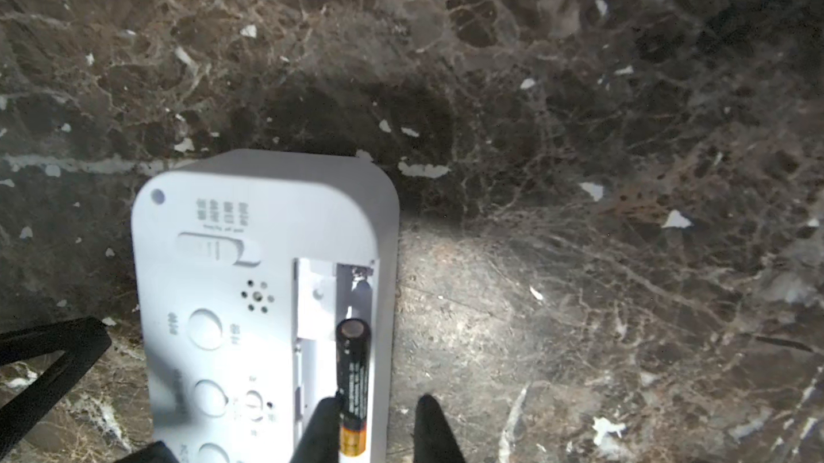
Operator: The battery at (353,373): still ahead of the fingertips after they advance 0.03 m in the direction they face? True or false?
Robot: false
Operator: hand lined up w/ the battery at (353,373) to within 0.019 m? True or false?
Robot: true
